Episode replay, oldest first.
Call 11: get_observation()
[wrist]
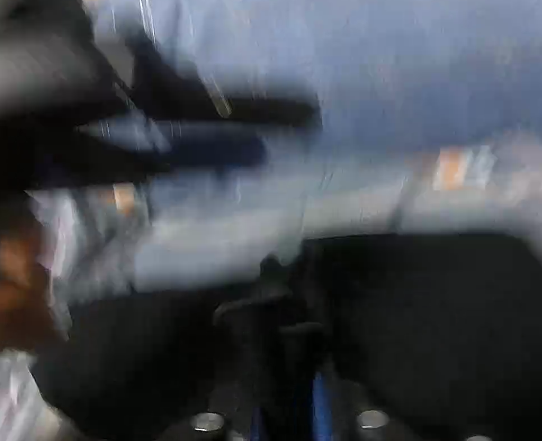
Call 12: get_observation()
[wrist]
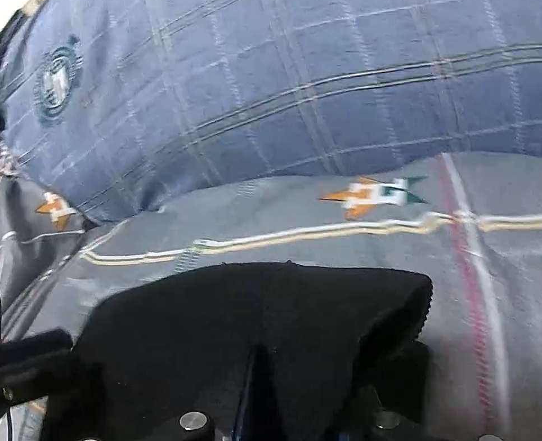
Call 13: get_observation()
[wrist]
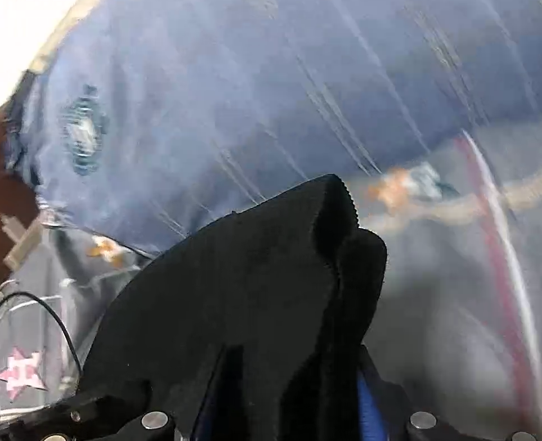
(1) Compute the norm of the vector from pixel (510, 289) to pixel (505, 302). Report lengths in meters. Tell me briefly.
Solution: 0.009 m or so.
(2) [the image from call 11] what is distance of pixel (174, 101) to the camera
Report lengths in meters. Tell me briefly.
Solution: 0.097 m.
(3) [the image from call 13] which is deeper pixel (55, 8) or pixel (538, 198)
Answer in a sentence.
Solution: Pixel (55, 8) is deeper.
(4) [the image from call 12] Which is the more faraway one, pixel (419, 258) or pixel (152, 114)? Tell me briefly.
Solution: Farther: pixel (152, 114)
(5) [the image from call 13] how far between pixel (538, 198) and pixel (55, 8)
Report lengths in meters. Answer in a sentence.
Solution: My estimate is 1.027 m.
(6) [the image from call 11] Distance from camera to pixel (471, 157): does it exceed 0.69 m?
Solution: no
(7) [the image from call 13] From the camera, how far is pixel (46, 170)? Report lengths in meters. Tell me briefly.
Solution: Looks like 0.611 m.
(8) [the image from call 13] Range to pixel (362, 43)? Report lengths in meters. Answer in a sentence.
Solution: It's about 0.349 m away.
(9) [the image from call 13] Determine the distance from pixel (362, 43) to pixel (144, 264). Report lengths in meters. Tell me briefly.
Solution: Just about 0.506 m.
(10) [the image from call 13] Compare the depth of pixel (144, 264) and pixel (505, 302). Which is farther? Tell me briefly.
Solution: Probably pixel (144, 264).
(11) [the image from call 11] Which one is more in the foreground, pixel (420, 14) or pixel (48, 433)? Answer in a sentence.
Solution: Pixel (48, 433) is nearer.
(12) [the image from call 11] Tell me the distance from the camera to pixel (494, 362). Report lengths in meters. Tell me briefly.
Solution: About 0.117 m.
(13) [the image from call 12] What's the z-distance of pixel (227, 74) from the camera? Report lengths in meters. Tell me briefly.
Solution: Somewhere near 0.392 m.
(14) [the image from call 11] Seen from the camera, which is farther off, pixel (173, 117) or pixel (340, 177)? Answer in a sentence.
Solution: Pixel (340, 177) is more distant.
